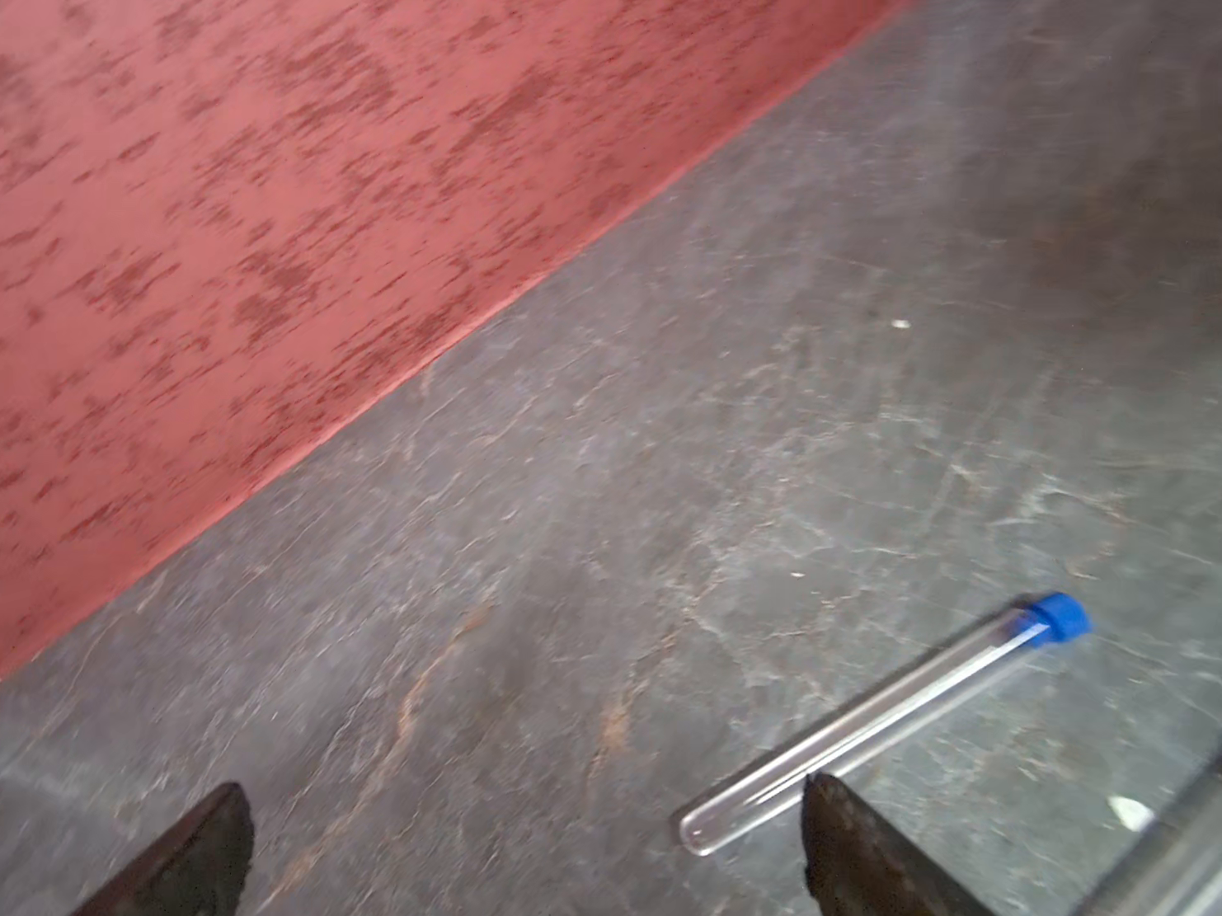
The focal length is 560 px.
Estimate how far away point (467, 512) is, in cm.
37.0
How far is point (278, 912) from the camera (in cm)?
25.8
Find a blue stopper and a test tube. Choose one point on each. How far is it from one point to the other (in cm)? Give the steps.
Blue stopper: pixel (1056, 613), depth ≈ 20.2 cm
Test tube: pixel (979, 657), depth ≈ 20.7 cm
Difference across the image ≈ 2.9 cm
Depth difference = 20.7 - 20.2 = 0.5 cm
Straight-line distance = √(difference across the image² + depth difference²) = √(2.9² + 0.5²) = 2.9 cm
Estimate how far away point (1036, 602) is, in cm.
21.9
